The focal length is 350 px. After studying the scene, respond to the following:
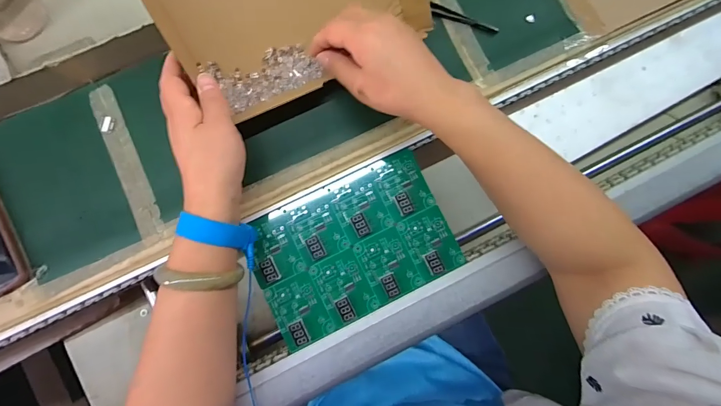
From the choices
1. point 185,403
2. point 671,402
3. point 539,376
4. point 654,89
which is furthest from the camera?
point 539,376

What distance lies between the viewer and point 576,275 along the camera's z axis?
0.298 metres

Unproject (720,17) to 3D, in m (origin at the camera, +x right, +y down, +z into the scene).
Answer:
(0.483, -0.249, 0.474)

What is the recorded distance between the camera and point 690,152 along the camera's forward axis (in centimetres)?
39.7

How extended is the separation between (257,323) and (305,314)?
13.2cm

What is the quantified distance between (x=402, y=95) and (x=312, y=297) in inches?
8.64

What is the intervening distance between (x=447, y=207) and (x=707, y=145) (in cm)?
29.8

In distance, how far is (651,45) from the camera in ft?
1.566

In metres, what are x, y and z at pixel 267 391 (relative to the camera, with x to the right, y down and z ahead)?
(-0.091, 0.184, 0.344)

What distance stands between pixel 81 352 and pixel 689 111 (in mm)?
908

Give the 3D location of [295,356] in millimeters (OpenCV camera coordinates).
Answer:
(-65, 155, 355)

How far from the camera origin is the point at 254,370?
36.3 cm

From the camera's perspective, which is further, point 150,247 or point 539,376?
point 539,376

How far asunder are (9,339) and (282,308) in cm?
27.5

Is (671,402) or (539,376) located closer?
(671,402)

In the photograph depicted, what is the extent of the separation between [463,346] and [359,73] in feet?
1.384

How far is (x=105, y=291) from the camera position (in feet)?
1.172

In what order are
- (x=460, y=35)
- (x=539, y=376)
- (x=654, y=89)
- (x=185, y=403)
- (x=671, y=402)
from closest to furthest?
(x=671, y=402)
(x=185, y=403)
(x=460, y=35)
(x=654, y=89)
(x=539, y=376)

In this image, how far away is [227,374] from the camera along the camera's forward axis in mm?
312

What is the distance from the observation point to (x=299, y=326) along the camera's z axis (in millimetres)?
355

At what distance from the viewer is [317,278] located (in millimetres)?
369

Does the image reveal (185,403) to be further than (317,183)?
No

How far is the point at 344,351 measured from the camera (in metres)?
0.354
